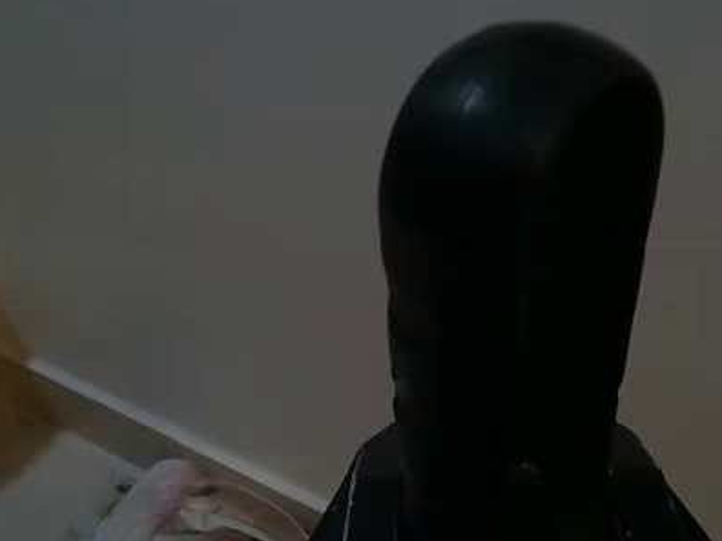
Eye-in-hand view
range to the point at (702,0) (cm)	34.5
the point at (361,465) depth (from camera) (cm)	8.2
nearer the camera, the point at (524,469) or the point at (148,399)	point at (524,469)
